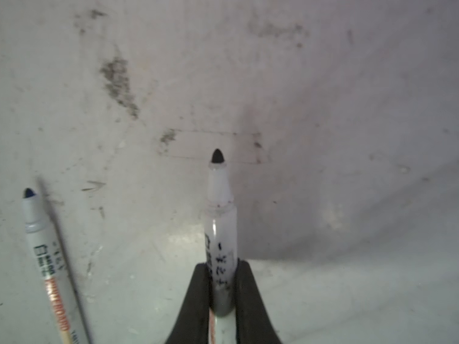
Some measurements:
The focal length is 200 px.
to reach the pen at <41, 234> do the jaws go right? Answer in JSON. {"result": false}
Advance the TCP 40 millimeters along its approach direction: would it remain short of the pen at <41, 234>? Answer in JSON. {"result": false}
